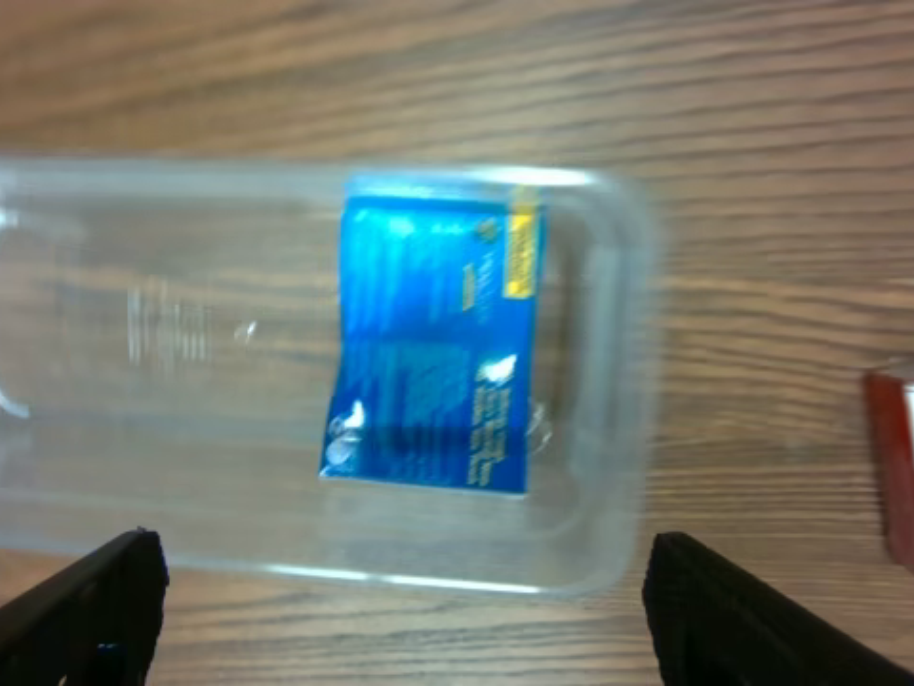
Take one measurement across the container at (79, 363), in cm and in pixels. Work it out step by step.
Actual span ~ 20.3 cm
Edges: (219, 569), (226, 163)
Span in pixels = sqrt((226 - 219)**2 + (569 - 163)**2) = 406 px
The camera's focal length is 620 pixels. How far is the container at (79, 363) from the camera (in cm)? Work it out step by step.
Distance = focal length * actual span / span in pixels = 620 * 20.3 / 406 = 31.0 cm
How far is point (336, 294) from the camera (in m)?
0.290
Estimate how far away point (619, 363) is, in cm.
27.9
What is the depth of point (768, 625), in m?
0.064
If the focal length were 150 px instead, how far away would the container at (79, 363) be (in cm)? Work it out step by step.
Distance = focal length * actual span / span in pixels = 150 * 20.3 / 406 = 7.5 cm
